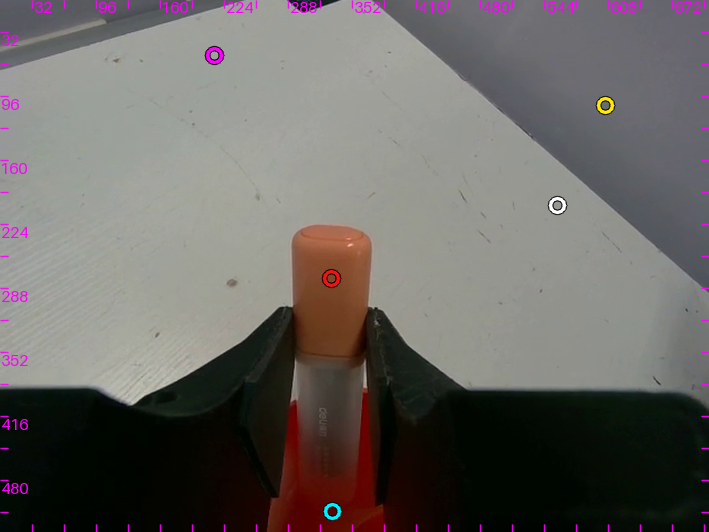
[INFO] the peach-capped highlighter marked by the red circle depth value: 13.5 centimetres
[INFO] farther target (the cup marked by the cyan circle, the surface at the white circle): The surface at the white circle
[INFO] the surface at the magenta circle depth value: 37.1 centimetres
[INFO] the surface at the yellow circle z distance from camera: 49.2 centimetres
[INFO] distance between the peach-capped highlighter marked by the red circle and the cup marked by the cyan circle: 8.8 centimetres
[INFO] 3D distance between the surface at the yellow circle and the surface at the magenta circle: 42.7 centimetres
